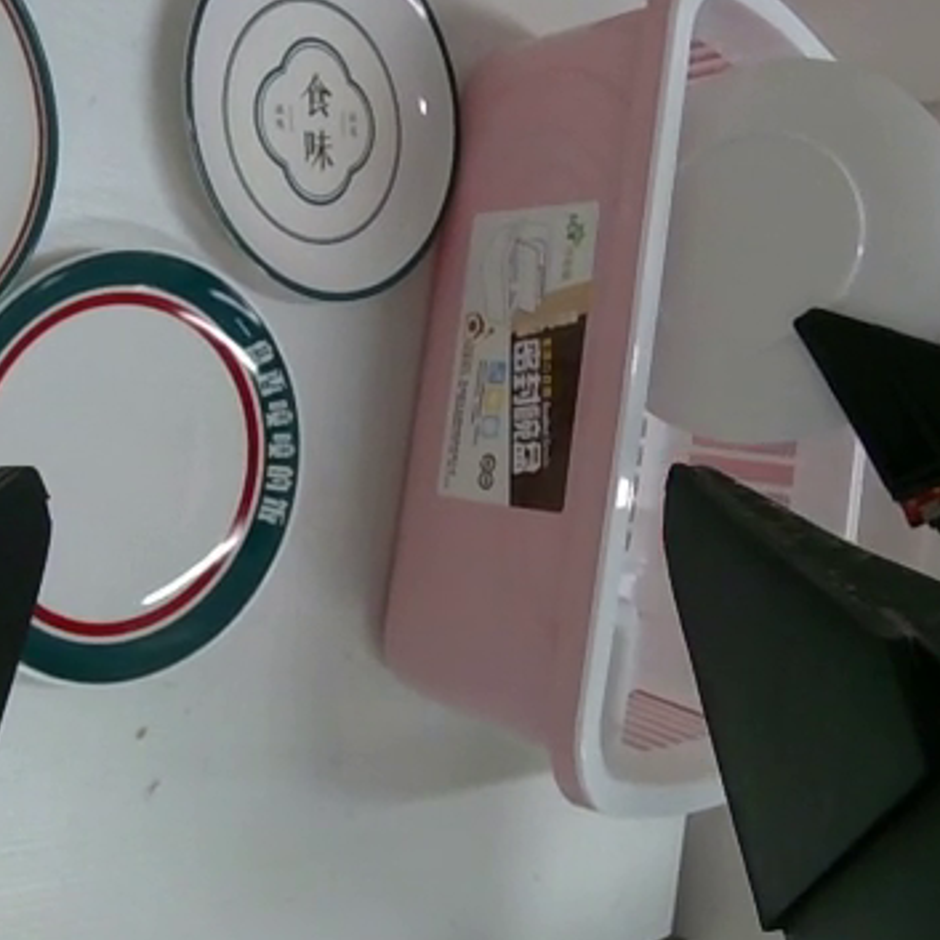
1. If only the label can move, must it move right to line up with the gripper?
no
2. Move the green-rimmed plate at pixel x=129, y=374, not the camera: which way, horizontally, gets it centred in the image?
right
